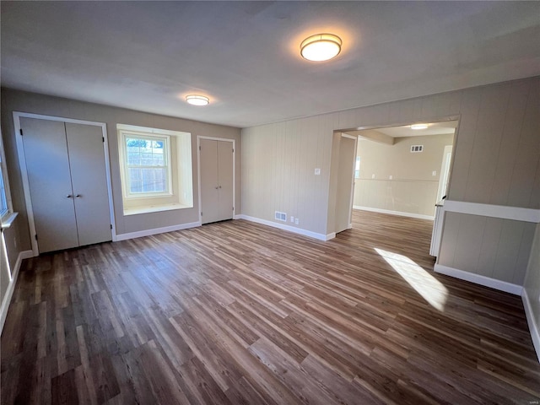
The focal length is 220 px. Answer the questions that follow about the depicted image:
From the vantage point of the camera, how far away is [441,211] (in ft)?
10.8

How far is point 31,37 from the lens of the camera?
1.83m

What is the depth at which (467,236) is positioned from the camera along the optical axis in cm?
292

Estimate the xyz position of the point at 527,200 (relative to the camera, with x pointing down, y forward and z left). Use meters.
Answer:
(-0.02, 2.51, -2.98)

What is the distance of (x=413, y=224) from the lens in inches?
233

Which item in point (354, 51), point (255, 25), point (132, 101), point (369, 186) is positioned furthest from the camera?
point (369, 186)

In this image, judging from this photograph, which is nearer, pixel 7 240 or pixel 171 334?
pixel 171 334

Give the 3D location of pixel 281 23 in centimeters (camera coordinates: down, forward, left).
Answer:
(-131, 159, -8)

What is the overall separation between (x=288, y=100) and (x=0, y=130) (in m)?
4.01

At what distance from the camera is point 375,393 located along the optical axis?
144 centimetres

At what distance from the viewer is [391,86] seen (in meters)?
2.72

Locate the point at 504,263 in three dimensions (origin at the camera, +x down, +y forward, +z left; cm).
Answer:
(76, 270, -291)

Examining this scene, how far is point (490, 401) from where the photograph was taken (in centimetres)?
141

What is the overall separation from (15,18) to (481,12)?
3.28m

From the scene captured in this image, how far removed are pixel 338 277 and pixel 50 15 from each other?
12.3 ft

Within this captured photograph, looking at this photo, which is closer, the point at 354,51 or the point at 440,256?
the point at 354,51

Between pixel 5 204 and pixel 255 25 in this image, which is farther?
pixel 5 204

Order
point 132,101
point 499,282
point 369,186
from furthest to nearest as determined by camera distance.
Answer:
1. point 369,186
2. point 132,101
3. point 499,282

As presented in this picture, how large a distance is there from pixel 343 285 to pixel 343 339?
3.05ft

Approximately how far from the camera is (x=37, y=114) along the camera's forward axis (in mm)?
3291

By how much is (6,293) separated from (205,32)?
127 inches

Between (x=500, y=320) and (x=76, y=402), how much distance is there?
11.8 ft

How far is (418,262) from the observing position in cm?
349
